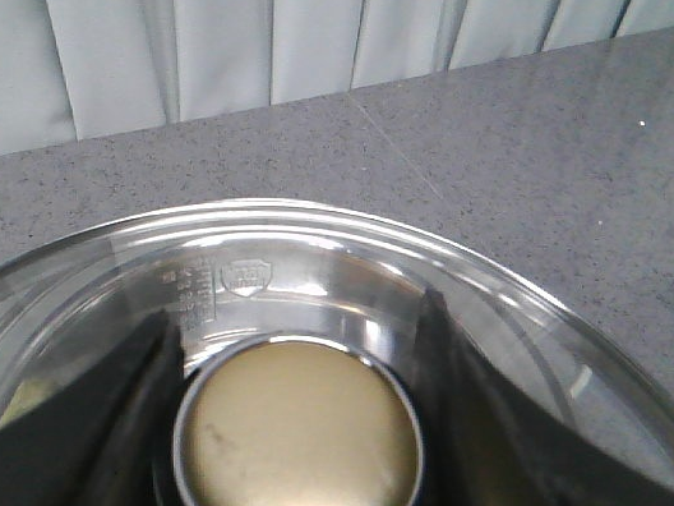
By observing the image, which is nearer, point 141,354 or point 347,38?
point 141,354

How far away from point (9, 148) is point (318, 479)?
21.11 inches

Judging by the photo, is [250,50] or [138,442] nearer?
[138,442]

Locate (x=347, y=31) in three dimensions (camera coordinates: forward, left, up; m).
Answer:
(0.615, -0.011, 0.220)

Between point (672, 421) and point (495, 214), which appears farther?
point (495, 214)

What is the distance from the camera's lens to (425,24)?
0.657 metres

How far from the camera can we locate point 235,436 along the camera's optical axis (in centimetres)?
9.6

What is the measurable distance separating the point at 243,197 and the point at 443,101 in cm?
26.5

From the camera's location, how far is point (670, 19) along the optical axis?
0.851m

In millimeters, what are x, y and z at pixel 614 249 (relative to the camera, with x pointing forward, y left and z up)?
(521, -224, 3)

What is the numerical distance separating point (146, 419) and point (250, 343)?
22mm

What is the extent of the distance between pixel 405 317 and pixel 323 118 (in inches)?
17.74

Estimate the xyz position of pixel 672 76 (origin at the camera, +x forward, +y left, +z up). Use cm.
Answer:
(75.1, -39.3, 20.9)

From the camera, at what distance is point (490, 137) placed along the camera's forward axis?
625mm

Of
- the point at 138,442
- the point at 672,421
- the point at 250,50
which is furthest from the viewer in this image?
the point at 250,50

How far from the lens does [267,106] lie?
627 mm

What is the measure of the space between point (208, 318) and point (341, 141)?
16.50 inches

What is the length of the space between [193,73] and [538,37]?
1.393ft

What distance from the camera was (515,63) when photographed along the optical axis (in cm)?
74.0

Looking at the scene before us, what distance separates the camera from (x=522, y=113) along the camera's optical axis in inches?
26.06

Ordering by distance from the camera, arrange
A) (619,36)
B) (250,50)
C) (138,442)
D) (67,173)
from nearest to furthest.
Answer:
1. (138,442)
2. (67,173)
3. (250,50)
4. (619,36)

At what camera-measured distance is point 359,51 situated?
2.098 feet

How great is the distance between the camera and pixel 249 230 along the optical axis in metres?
0.203
